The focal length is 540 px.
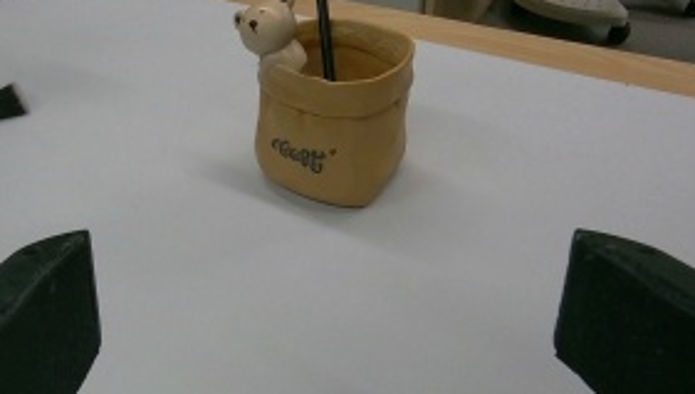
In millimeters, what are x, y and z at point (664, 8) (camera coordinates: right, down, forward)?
(1052, -630, 1980)

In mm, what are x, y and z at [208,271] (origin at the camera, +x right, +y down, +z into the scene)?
(-69, 37, 259)

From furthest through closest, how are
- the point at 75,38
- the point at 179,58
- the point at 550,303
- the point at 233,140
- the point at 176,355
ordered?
the point at 75,38
the point at 179,58
the point at 233,140
the point at 550,303
the point at 176,355

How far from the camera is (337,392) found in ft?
0.693

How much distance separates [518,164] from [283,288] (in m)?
0.160

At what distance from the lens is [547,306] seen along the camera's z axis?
24.7 cm

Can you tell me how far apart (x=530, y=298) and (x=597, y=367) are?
160 mm

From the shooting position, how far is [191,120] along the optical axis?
365mm

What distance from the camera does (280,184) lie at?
30.1 centimetres

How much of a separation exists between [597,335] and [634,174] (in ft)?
0.835

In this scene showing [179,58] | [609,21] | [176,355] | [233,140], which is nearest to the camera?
[176,355]

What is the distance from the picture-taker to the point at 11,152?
13.24 inches

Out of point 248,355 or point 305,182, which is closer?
point 248,355

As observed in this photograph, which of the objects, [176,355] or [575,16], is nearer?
[176,355]

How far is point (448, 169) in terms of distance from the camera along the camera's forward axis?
32.2cm

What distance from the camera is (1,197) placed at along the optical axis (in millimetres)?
302

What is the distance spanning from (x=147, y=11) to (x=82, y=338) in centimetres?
51.3

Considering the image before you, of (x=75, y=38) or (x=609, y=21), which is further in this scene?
(x=609, y=21)

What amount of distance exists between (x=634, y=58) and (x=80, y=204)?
1.430ft

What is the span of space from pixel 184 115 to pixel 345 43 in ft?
0.441

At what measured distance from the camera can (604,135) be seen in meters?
0.350

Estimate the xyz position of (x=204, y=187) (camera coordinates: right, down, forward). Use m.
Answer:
(-0.085, -0.006, 0.310)

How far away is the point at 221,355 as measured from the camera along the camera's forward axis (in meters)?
0.222
